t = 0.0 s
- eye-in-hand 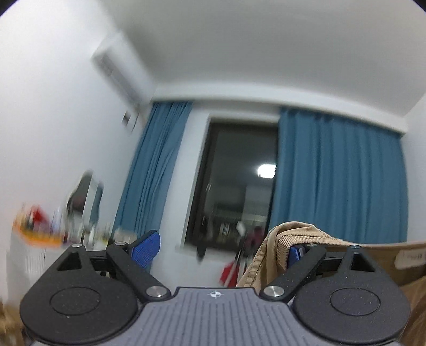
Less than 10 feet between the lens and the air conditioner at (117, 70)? Yep.
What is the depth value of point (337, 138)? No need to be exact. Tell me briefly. I'd say 6 feet.
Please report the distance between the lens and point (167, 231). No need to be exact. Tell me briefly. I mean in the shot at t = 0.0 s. Estimated at 6 feet.
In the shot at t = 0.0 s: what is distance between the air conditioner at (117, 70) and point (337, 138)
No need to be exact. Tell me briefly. approx 7 feet
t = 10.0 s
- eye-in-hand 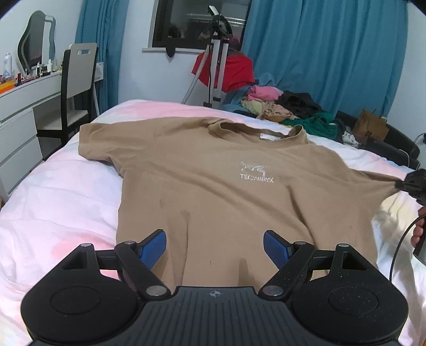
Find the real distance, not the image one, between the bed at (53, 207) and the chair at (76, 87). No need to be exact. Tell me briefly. roughly 4 feet
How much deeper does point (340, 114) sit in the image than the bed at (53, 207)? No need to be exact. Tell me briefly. I'd say 4 feet.
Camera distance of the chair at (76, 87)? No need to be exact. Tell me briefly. The depth is 3 feet.
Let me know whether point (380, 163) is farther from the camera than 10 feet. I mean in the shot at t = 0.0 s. Nope.
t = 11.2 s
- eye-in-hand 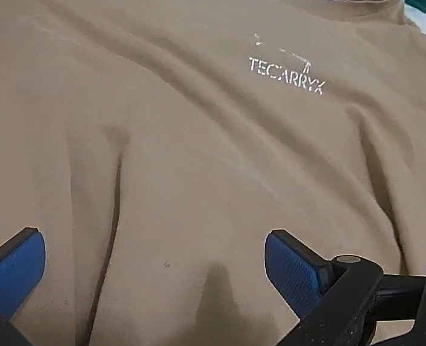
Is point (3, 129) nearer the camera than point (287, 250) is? Nope.
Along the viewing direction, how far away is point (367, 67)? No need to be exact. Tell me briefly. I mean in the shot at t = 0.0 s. Around 4 feet.
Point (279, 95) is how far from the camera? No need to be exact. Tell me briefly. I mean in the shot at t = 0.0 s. Approximately 6 feet.
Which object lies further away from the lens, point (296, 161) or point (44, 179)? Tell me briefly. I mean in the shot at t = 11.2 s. Farther: point (296, 161)
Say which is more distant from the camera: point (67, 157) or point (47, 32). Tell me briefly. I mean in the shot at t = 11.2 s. Point (47, 32), it's more distant.
